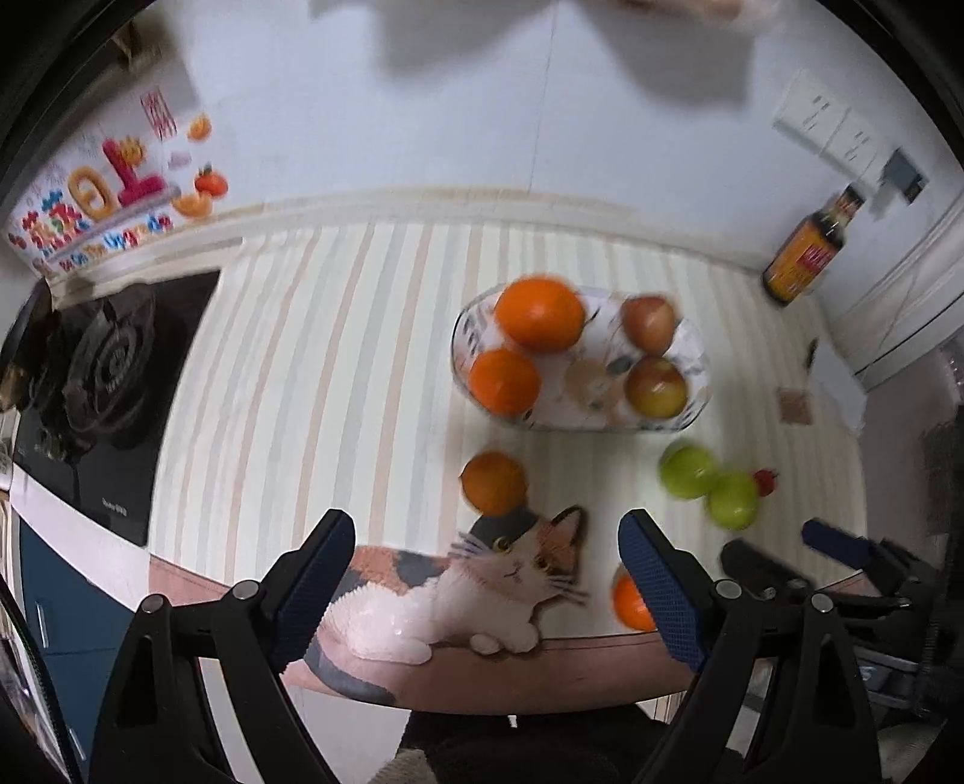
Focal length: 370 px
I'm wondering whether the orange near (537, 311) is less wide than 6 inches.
yes

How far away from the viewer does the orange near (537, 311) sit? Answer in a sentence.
In this image, the depth of the orange near (537, 311) is roughly 12.0 inches.

